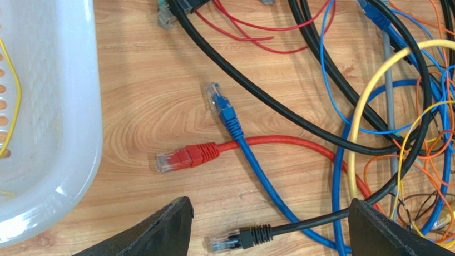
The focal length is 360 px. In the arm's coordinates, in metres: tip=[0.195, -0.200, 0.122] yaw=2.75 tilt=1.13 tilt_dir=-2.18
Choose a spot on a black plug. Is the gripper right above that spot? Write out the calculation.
Black plug: pixel (245, 237)
Where the gripper would land: (203, 222)
Gap right in the image ≈ 0.026 m
Gap up in the image ≈ -0.010 m
Image right, in the arm's axes = (cos(yaw), sin(yaw)) = (cos(2.75), sin(2.75)) = (-0.924, 0.382)
Image up, in the arm's axes = (-sin(yaw), cos(yaw)) = (-0.382, -0.924)
Move = gap right * image right + gap up * image up = 0.026 * (-0.924, 0.382) + (-0.010) * (-0.382, -0.924) = (-0.020, 0.019) m
Goal = tip + move = (0.195, -0.200) + (-0.020, 0.019) = (0.175, -0.181) m
Distance to move = sqrt((-0.020)^2 + 0.019^2) = 0.028 m
Lined up (within 0.02 m)? 0.028 >= 0.02, so no
